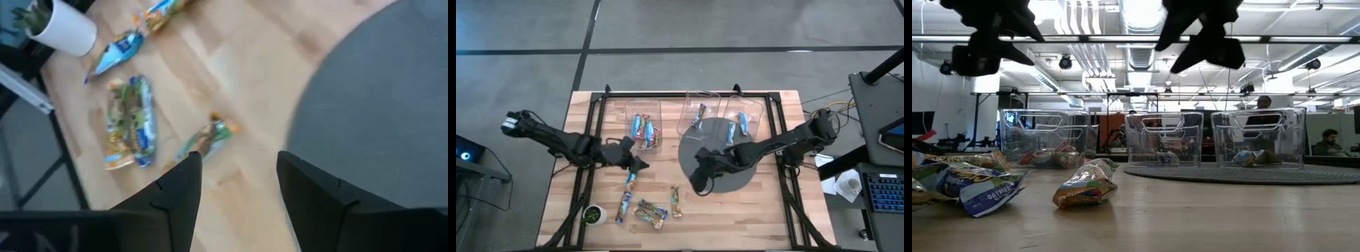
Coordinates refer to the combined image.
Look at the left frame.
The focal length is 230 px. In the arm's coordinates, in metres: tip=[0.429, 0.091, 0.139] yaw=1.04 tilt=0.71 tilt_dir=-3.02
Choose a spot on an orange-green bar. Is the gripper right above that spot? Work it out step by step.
Orange-green bar: pixel (206, 137)
Where the gripper would land: (298, 166)
Gap right in the image ≈ -0.094 m
Gap up in the image ≈ 0.032 m
Image right, in the arm's axes = (cos(yaw), sin(yaw)) = (cos(1.04), sin(1.04)) = (0.506, 0.862)
Image up, in the arm's axes = (-sin(yaw), cos(yaw)) = (-0.862, 0.506)
Move = gap right · image right + gap up · image up = -0.094 · (0.506, 0.862) + 0.032 · (-0.862, 0.506) = (-0.075, -0.065) m
New position = tip + move = (0.429, 0.091) + (-0.075, -0.065) = (0.354, 0.026) m
Distance to move = √((-0.075)² + (-0.065)²) = 0.099 m
Lined up (within 0.02 m)? 0.099 ≥ 0.02, so no
